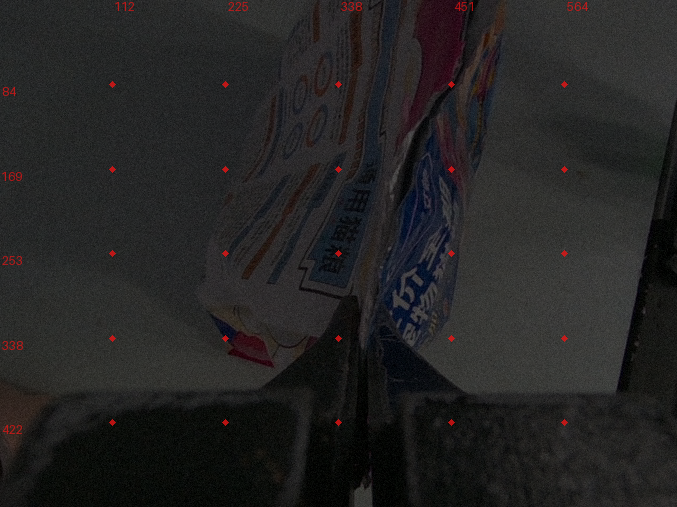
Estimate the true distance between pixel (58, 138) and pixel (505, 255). Just about 17.4 in.
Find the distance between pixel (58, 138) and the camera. I'd say 17.8 in.
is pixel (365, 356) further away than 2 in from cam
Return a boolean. true
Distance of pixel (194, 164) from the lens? That's 17.5 in.
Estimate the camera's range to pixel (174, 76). Its depth is about 18.5 in.
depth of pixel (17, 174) Approximately 17.4 in.
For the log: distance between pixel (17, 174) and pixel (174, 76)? Around 6.8 in, point to point.
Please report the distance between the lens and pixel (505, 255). 16.7 in, roughly.
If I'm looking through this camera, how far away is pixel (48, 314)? I'd say 16.2 in.
